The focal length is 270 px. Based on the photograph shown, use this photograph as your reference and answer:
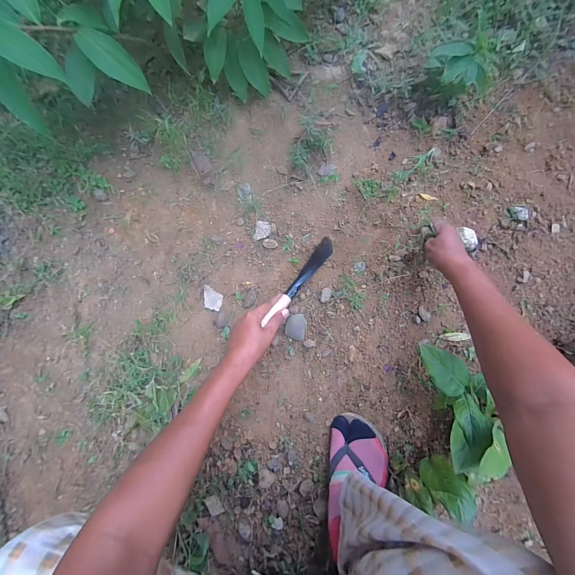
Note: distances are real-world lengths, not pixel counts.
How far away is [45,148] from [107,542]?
829mm

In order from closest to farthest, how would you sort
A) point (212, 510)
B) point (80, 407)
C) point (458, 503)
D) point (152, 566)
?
1. point (152, 566)
2. point (458, 503)
3. point (212, 510)
4. point (80, 407)

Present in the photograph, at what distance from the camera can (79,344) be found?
63.4cm

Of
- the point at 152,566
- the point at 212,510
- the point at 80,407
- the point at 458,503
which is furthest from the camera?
the point at 80,407

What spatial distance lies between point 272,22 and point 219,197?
365 millimetres

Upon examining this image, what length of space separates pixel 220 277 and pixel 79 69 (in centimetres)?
48.5

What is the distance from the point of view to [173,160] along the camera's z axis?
0.660 m

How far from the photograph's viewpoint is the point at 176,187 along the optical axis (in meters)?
0.665

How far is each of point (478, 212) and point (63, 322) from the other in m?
0.961

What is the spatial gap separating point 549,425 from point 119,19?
80.9 cm

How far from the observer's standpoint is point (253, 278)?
0.620 metres

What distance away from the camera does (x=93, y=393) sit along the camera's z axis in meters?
0.604

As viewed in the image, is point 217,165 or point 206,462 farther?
point 217,165

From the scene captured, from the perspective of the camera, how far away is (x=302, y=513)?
0.520m

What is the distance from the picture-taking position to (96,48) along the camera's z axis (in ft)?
1.692

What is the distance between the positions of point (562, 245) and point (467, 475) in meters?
0.486

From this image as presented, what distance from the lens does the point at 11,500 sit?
0.576m

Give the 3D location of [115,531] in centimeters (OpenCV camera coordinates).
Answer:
(-15.4, 21.9, 24.7)

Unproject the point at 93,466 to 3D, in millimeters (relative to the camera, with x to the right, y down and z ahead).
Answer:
(-414, 382, 587)

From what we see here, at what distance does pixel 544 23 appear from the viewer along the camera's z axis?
62.2 centimetres

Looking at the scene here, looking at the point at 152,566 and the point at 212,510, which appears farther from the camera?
the point at 212,510

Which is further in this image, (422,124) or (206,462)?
(422,124)

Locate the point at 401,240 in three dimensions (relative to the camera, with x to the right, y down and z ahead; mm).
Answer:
(244, -100, 585)
